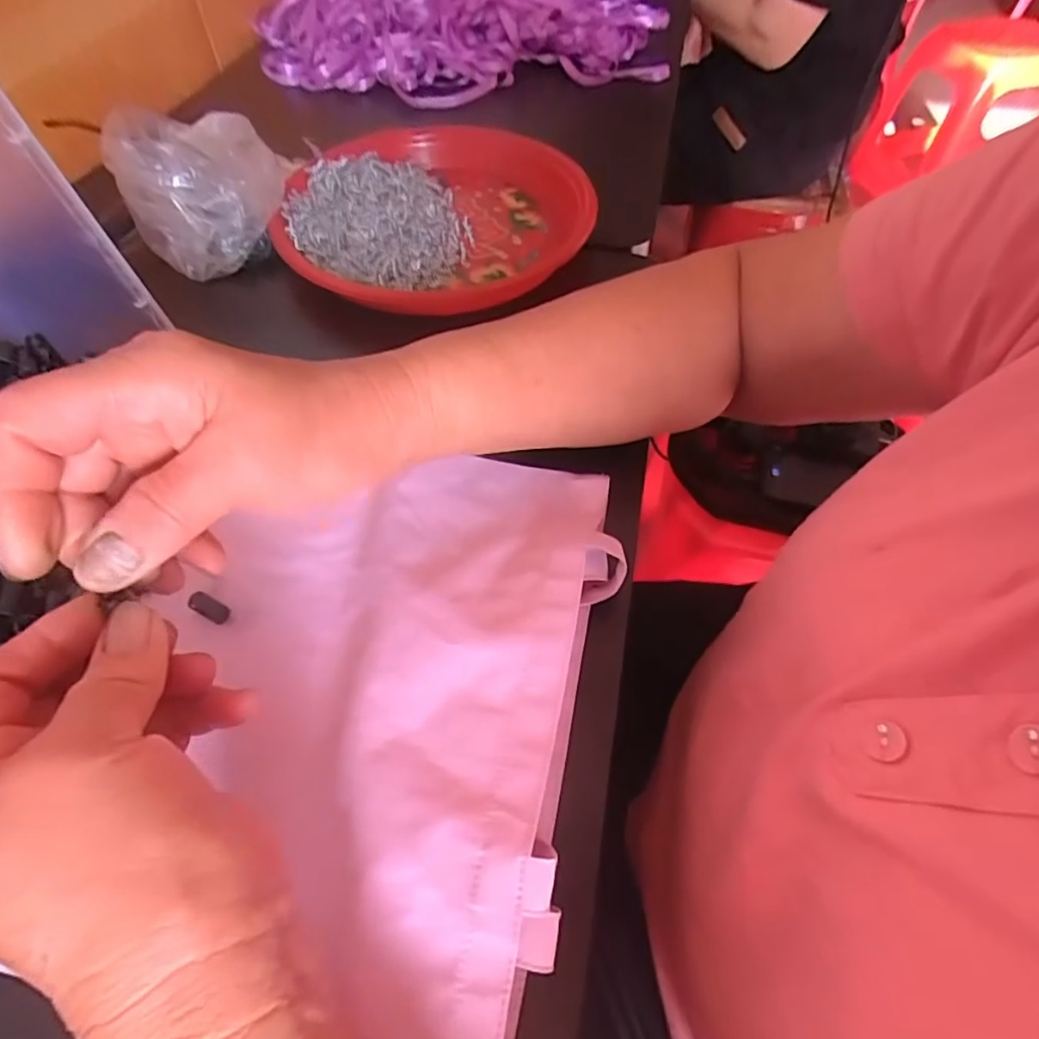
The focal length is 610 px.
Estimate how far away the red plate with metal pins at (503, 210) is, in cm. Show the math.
Edges: (272, 221), (596, 221)
True size ≈ 24.8 cm
Apparent size = 596 − 272 = 324 px
Distance = focal length × true size ÷ apparent size = 610 × 24.8 ÷ 324 = 46.7 cm
